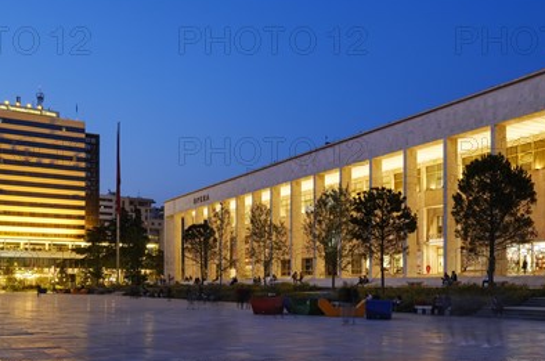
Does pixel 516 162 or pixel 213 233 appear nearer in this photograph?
pixel 516 162

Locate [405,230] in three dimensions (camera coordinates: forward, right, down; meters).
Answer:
(45.09, 8.74, 3.26)

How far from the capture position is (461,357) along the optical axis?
51.8 feet

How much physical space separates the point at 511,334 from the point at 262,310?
14.7 metres

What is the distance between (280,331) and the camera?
2391 cm

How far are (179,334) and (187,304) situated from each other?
2872 centimetres

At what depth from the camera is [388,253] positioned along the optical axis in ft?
156

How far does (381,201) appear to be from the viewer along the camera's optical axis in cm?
4468

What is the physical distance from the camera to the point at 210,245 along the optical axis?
78.2 m

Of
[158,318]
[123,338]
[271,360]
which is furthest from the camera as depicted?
[158,318]

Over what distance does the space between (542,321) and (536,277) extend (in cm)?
1569

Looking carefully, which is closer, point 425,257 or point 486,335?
point 486,335

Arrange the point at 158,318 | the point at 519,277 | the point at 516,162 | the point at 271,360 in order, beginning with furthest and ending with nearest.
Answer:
the point at 516,162
the point at 519,277
the point at 158,318
the point at 271,360

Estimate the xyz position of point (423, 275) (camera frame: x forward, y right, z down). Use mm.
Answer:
(59361, 13084, 8251)

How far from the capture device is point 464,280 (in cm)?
5091

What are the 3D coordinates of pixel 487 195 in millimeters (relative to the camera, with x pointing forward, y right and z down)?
(36927, 11605, 822)

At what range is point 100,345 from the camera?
752 inches

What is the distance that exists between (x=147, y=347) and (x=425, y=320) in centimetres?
1566

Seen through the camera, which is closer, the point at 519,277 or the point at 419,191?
the point at 519,277

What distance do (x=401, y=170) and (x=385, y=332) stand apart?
46859mm

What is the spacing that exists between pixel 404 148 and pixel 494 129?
12124mm

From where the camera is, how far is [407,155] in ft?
204

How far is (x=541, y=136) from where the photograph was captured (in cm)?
5396
